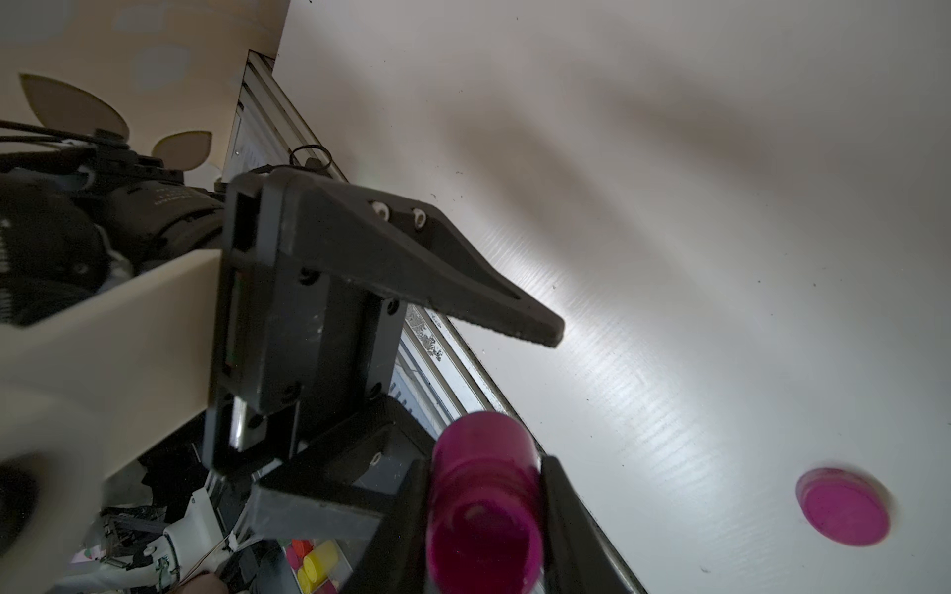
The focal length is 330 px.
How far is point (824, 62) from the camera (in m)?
0.17
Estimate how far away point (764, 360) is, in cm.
19.1
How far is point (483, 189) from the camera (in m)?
0.28
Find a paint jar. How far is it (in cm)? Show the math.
Pixel: (483, 530)
Edges: (429, 502), (541, 502)
Size in pixels = 541 - 429 = 112 px
Actual size ≈ 2.7 cm
Distance = focal length × actual size / size in pixels = 330 × 2.7 / 112 = 8.0 cm
